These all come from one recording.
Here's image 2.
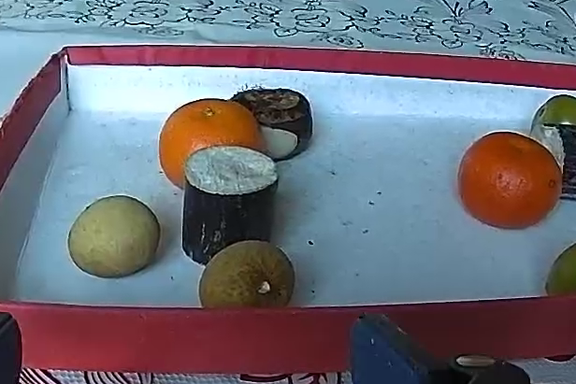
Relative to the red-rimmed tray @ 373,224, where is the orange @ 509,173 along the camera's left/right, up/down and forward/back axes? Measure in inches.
Right: 2.1 in, up: 0.8 in, back: 0.6 in.
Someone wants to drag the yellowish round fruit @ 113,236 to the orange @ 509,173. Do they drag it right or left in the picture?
Right.
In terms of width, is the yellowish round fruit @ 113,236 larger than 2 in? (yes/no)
No.
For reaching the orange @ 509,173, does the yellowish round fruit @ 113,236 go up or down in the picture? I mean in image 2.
Up.
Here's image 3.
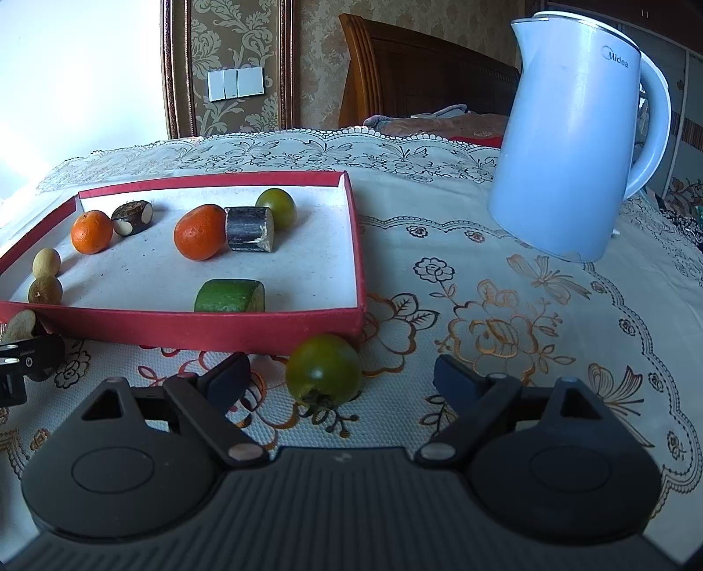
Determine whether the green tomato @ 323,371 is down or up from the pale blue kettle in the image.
Down.
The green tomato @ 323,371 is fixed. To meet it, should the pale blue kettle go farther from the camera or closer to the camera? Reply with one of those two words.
Closer.
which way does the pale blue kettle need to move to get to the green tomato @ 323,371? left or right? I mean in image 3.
Left.
